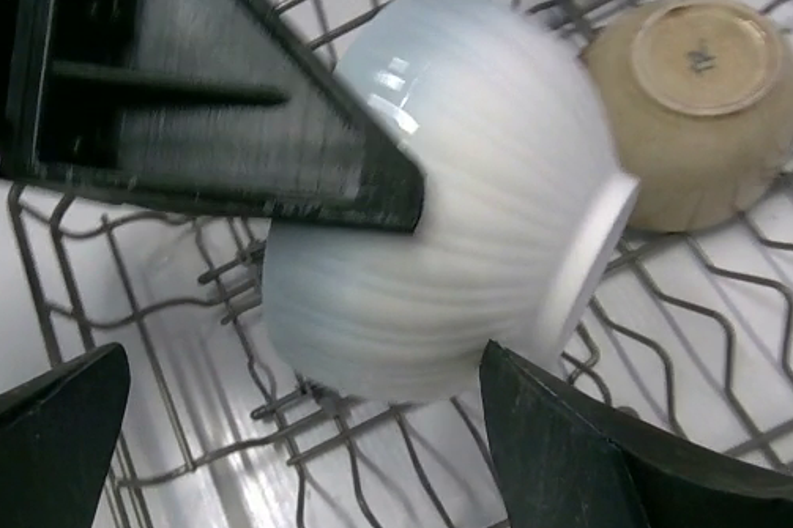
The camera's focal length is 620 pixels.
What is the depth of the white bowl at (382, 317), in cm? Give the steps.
Real size ≈ 9.7 cm
Edges: (376, 398), (532, 22)
Size in the image = √((532 - 376)² + (398 - 22)²) = 407 px
Depth = focal length × real size / size in the image = 620 × 9.7 / 407 = 14.8 cm
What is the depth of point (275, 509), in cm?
31.8
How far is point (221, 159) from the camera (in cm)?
13.3
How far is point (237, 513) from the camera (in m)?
0.322
